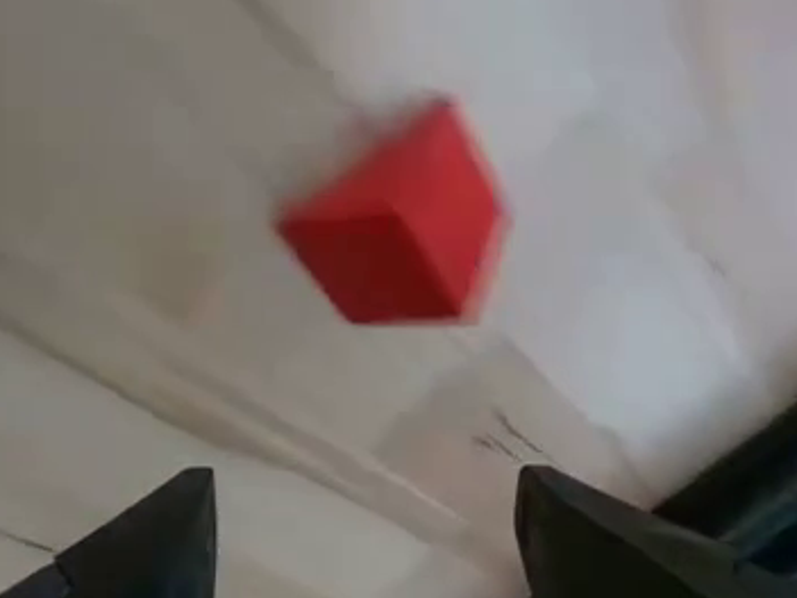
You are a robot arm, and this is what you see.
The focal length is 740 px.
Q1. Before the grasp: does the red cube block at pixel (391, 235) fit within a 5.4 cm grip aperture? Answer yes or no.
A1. Yes.

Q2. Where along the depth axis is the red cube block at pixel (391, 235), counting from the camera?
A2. Approx. 13.2 cm.

